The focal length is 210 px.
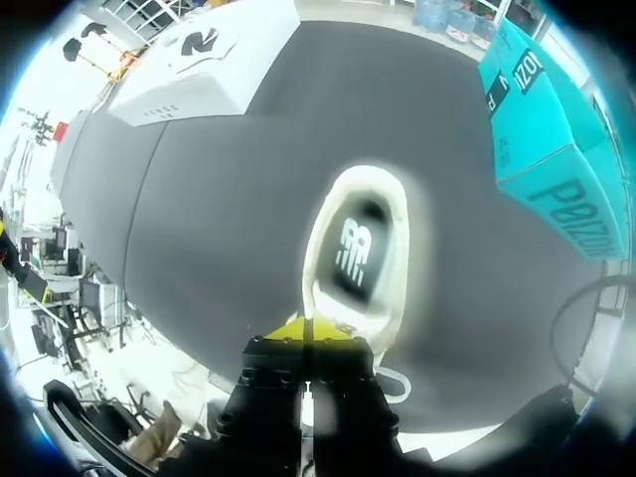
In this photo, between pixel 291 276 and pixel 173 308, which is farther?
pixel 173 308

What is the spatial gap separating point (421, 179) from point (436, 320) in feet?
0.56

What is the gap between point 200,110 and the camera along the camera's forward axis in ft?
0.86

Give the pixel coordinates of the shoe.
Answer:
(396, 229)

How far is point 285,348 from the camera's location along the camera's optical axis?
70 millimetres

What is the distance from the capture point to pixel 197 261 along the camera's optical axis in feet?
0.88

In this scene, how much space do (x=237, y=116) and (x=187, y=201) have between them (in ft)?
0.49

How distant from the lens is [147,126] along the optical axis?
31.8cm

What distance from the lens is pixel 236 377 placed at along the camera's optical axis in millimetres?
251

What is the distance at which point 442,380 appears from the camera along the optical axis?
19.9 centimetres

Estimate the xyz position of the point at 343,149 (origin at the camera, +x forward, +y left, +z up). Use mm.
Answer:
(237, -38, 111)

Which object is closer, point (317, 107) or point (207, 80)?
point (207, 80)

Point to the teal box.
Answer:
(547, 129)

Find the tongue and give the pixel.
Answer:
(316, 308)

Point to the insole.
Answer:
[355, 249]

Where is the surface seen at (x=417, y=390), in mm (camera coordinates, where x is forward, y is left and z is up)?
(205, -144, -204)

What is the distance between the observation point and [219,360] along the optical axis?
0.26 meters

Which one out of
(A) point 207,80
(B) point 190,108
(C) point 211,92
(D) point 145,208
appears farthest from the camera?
(D) point 145,208

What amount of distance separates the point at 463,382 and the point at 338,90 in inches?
18.10

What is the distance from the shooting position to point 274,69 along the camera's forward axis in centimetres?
26.3

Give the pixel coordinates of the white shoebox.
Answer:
(199, 70)

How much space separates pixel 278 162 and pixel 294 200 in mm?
56
